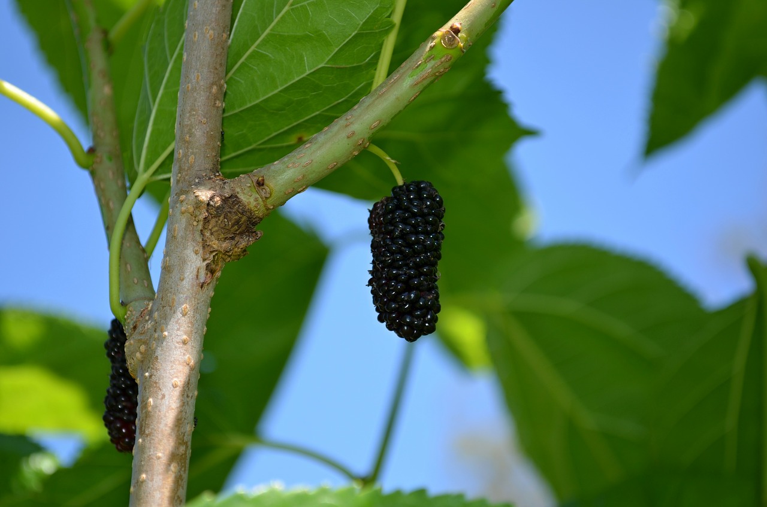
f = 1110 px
**What width must the gripper clear to close on the sunlit leaf at column 585, row 358?
(a) 4.3 cm
(b) 11.3 cm
(c) 6.9 cm**
c

**What's the grasp width for the ripe mulberry at column 407, row 258 in cm?**
1.1 cm

**Nearer to camera: the ripe mulberry at column 407, row 258, or the sunlit leaf at column 585, row 358?
(a) the ripe mulberry
(b) the sunlit leaf**
a

**What's the length of the vector from the ripe mulberry at column 407, row 258 to the sunlit leaf at column 585, row 358?
(a) 15.2 cm
(b) 22.2 cm
(c) 10.4 cm**
a

**How long is the ripe mulberry at column 407, row 258 in reality?
(a) 4.7 cm
(b) 1.3 cm
(c) 2.5 cm**
c

